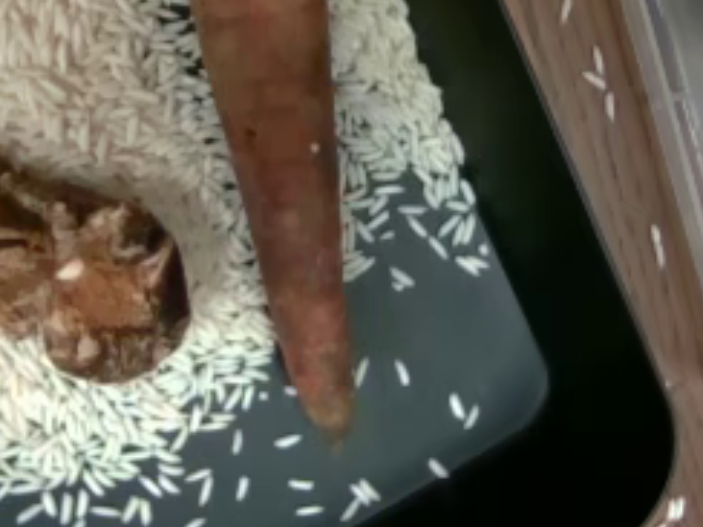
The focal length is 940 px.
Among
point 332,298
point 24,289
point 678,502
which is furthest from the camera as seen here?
point 678,502

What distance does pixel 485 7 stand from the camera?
0.571 ft

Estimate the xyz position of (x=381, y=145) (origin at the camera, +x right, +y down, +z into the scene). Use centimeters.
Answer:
(0.7, -2.7, 20.9)

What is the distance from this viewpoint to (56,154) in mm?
185

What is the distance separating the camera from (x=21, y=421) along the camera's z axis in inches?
8.05

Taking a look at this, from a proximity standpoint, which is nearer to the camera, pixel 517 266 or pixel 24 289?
pixel 24 289

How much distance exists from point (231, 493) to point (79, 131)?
92 millimetres

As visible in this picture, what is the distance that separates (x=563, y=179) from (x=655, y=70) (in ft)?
0.180

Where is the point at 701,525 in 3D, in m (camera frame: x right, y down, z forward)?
(0.095, 0.070, 0.261)

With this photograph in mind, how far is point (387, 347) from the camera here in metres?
0.223

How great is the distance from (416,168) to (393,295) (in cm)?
3.0

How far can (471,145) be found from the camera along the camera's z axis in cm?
21.1

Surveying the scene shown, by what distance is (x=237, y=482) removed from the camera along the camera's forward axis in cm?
22.2

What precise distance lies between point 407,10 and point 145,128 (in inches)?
2.42

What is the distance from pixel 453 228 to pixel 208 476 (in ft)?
0.263

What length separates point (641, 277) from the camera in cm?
23.8

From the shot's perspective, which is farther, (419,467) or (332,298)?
(419,467)

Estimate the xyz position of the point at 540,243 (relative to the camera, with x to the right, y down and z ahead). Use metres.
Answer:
(0.042, -0.005, 0.209)

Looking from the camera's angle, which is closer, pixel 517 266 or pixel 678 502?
pixel 517 266

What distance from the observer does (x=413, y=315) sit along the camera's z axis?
0.222 metres

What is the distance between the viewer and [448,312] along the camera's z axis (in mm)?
224

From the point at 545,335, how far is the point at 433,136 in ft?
0.186

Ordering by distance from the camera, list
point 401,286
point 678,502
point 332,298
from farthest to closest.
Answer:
1. point 678,502
2. point 401,286
3. point 332,298
